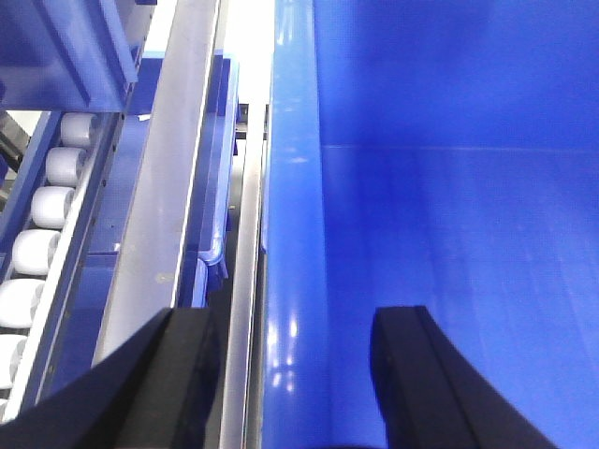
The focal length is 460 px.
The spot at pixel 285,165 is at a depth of 16 centimeters.
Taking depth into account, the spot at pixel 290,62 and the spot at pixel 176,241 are 14 centimeters apart.
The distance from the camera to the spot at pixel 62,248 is 32 centimeters.
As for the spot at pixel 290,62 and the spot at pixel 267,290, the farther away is the spot at pixel 290,62.
